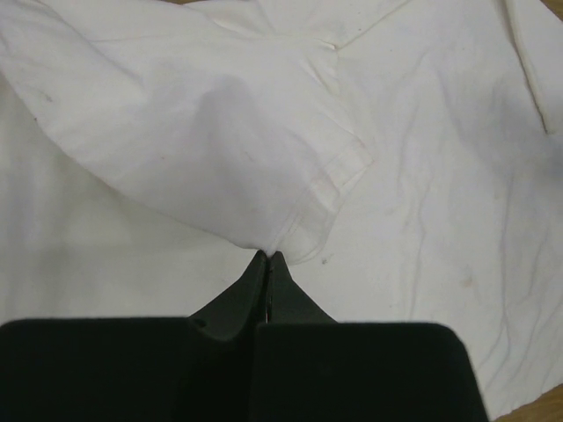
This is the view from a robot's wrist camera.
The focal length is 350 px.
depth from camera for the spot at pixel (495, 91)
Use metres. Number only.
0.338
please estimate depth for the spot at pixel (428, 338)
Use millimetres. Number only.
33
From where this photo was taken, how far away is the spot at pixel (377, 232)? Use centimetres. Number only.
29.3
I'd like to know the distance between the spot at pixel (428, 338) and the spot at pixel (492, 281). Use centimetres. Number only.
38.6
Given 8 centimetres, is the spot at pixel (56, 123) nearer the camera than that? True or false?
false
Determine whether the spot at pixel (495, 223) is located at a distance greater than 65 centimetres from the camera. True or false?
false
